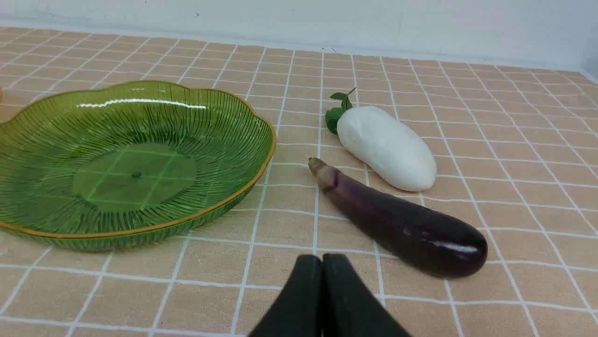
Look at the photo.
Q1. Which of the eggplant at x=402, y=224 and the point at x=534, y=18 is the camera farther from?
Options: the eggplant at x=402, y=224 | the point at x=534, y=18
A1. the point at x=534, y=18

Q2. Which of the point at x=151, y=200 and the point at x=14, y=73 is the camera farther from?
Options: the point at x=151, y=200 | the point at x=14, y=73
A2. the point at x=14, y=73

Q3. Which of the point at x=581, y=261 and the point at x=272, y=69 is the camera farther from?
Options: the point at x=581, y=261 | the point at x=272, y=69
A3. the point at x=272, y=69

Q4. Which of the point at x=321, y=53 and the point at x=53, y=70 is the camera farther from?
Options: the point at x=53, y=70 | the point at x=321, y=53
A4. the point at x=321, y=53

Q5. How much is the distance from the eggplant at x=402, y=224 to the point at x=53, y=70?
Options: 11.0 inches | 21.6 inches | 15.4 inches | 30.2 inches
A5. 21.6 inches

